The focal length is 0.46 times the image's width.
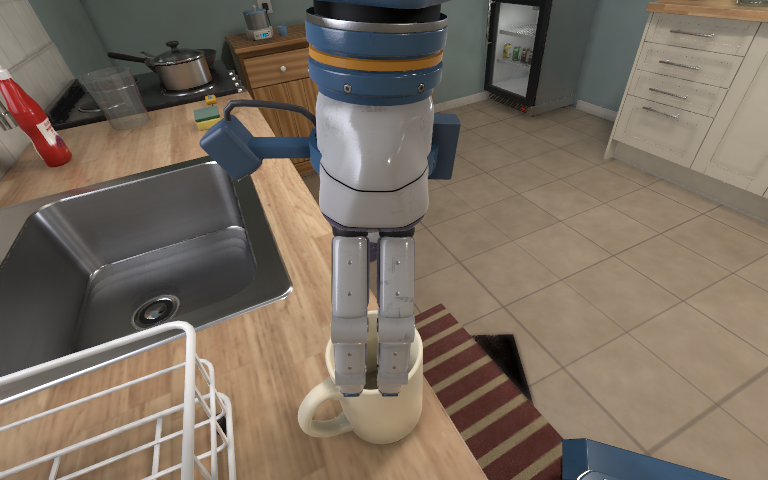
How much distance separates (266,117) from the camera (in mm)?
2312

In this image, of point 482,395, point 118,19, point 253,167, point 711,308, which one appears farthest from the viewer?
point 118,19

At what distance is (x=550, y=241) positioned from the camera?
6.196ft

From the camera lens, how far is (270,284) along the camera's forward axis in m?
0.501

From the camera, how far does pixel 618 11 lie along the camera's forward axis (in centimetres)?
265.2

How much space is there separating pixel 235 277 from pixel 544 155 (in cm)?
244.1

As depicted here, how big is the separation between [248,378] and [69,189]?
27.72 inches

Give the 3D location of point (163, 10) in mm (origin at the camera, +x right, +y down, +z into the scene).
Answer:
(-1340, -1394, 2219)

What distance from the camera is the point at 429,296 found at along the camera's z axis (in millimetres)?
1666

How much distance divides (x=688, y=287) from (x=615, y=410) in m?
0.757

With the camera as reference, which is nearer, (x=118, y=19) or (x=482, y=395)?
(x=482, y=395)

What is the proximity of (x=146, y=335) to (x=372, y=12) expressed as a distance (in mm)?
294

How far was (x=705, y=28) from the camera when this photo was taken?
1.780 metres

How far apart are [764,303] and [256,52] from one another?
2725mm

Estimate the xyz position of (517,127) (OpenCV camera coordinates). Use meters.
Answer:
(1.102, -0.929, 3.016)

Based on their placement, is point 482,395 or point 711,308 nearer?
point 482,395

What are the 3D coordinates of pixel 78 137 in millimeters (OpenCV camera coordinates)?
(-863, -290, 1032)

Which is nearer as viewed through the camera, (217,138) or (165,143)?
(217,138)

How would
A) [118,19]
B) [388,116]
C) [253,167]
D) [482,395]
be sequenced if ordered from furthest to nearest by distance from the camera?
[118,19], [482,395], [253,167], [388,116]

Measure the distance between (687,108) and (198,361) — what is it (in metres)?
2.556

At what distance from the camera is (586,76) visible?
304.2cm

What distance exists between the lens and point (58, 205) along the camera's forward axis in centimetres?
74.5

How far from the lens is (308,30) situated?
145 mm
